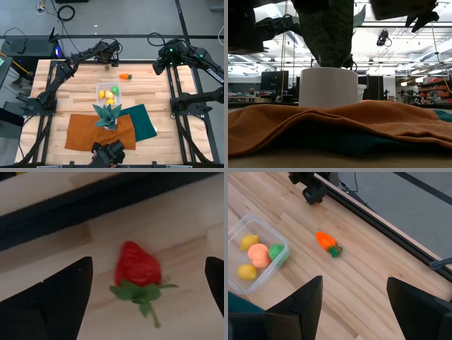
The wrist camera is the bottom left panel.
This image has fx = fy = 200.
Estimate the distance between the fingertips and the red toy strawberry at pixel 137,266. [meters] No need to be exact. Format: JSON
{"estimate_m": 0.01}

